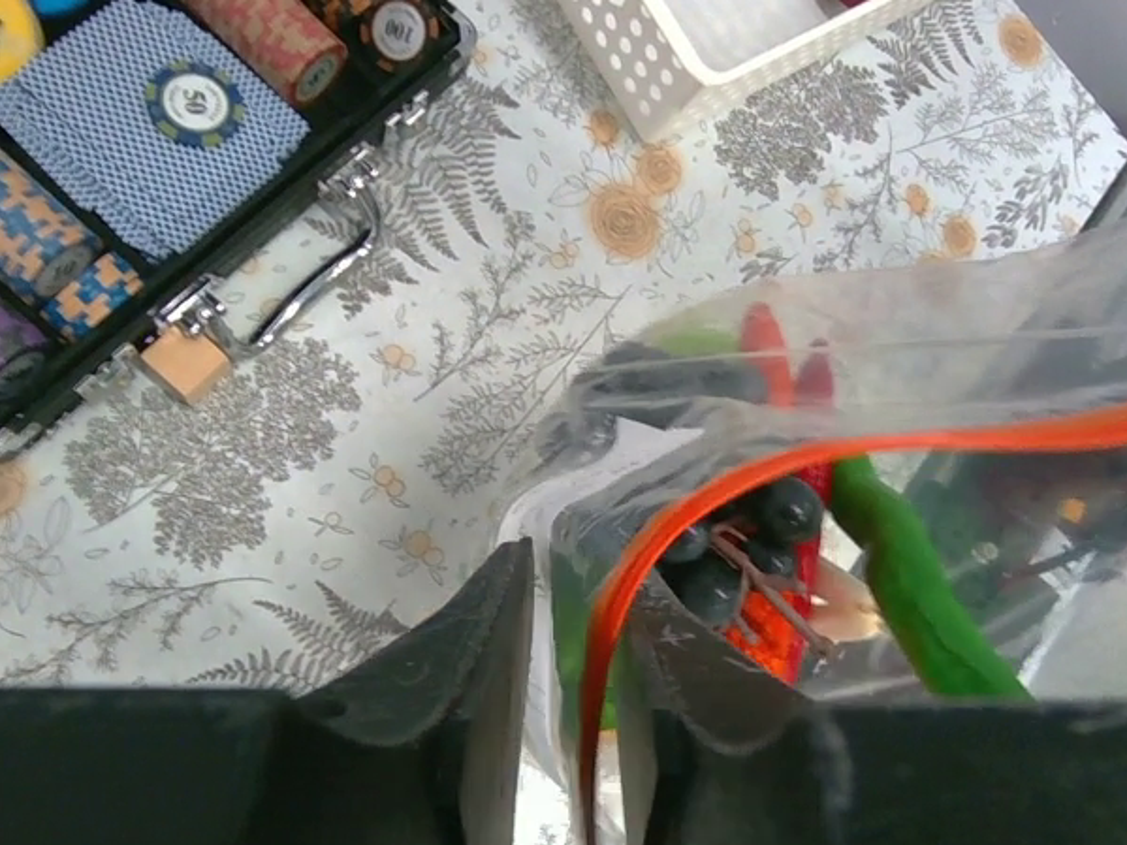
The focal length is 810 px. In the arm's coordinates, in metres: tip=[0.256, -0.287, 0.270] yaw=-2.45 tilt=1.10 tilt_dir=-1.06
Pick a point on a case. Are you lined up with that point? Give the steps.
Case: pixel (162, 339)
Going straight down, the gripper lands at: (398, 596)
Error right in the picture ≈ -0.107 m
Error up in the picture ≈ 0.106 m
Picture right, in the arm's axes = (cos(yaw), sin(yaw)) = (cos(-2.45), sin(-2.45)) = (-0.770, -0.638)
Picture up, in the arm's axes = (-sin(yaw), cos(yaw)) = (0.638, -0.770)
Move = error right · picture right + error up · picture up = -0.107 · (-0.770, -0.638) + 0.106 · (0.638, -0.770) = (0.150, -0.013) m
Target = tip + move = (0.256, -0.287) + (0.150, -0.013) = (0.406, -0.300) m
Distance to move = √(0.150² + (-0.013)²) = 0.151 m
Lined up (within 0.02 m)? 0.151 ≥ 0.02, so no
